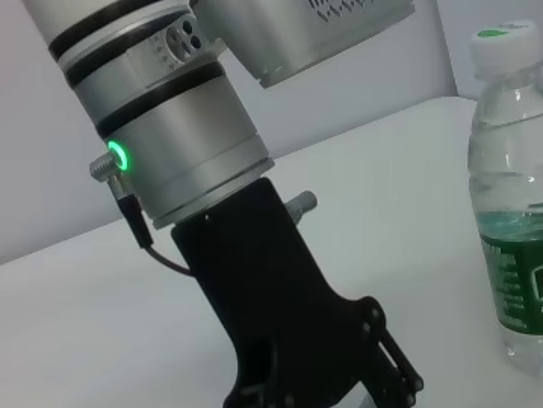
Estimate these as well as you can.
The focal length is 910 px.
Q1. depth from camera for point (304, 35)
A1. 33.0 cm

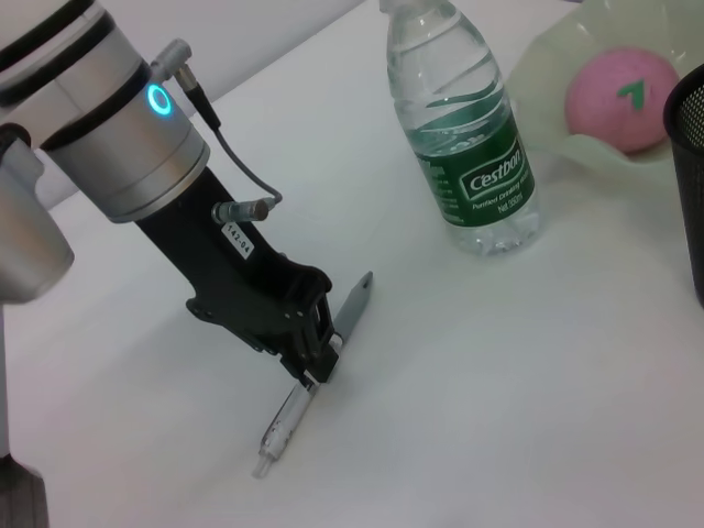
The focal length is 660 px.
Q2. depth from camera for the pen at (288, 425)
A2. 37.0 cm

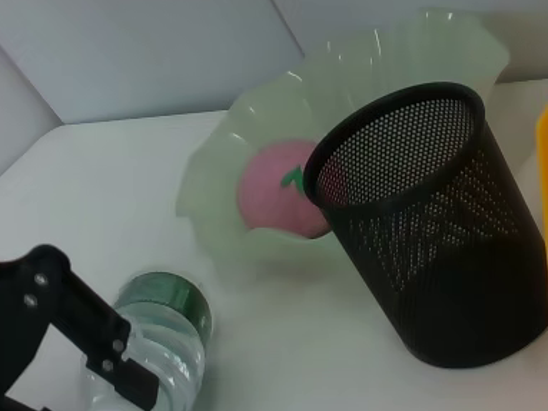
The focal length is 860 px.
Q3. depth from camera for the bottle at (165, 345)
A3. 41.8 cm

